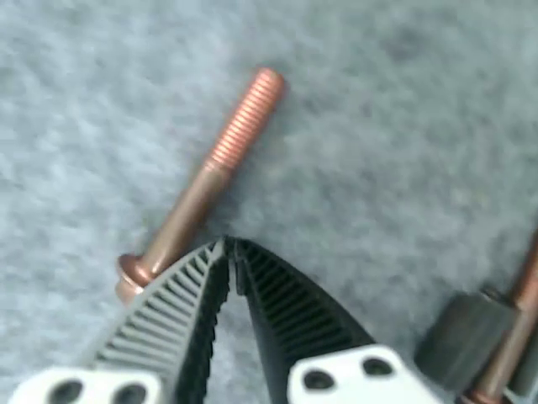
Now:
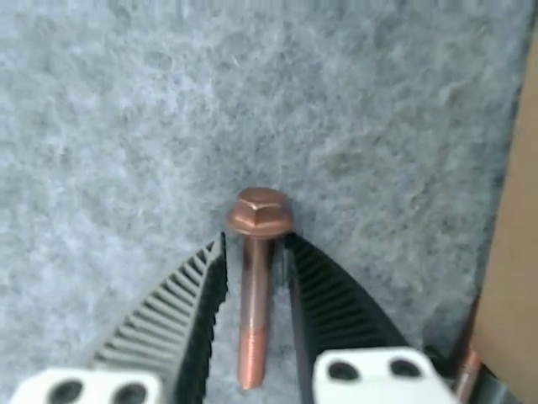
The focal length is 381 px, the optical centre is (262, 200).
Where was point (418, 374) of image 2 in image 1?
on the gripper
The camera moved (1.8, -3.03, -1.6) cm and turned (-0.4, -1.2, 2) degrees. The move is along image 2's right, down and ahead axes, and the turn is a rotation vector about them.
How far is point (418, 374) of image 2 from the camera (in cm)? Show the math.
Same point in image 1: it moves with the camera, so can't triangulate
Depth by eye ≈ 7.4 cm
